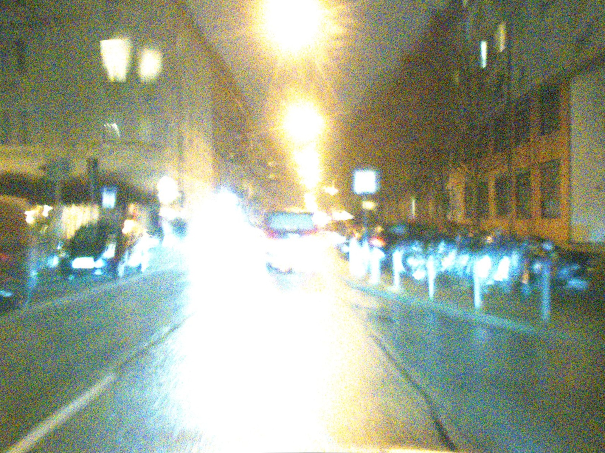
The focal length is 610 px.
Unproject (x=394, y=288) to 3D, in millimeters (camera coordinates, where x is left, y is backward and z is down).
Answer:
(-2047, -13486, 1301)

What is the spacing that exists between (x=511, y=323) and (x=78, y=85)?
98.0 ft

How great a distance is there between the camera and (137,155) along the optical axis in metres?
33.0

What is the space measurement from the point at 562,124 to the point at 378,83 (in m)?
12.4

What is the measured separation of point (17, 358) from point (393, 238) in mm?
13097

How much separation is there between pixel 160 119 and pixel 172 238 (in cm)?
641

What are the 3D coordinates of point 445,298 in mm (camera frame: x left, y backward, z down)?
(-2756, -11745, 1318)

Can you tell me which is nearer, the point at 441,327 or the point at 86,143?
the point at 441,327

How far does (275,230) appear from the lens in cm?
2001

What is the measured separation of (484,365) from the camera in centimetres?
685

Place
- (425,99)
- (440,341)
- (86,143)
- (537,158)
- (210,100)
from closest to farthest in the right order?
(440,341), (425,99), (537,158), (86,143), (210,100)

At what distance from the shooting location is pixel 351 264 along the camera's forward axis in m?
18.5

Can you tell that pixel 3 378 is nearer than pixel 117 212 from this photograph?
Yes

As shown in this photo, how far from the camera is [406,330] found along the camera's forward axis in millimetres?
8908

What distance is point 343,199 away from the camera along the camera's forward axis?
61.1ft

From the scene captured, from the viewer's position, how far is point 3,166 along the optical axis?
33.4 metres

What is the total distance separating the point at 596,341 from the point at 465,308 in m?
2.94

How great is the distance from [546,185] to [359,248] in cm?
1425

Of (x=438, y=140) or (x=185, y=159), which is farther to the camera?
(x=185, y=159)

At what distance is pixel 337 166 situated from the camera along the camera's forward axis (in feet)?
60.9

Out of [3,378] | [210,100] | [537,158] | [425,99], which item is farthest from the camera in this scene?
[210,100]

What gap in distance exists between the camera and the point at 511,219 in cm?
3313

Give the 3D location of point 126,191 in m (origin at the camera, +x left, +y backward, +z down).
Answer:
(8.95, -31.14, -1.70)
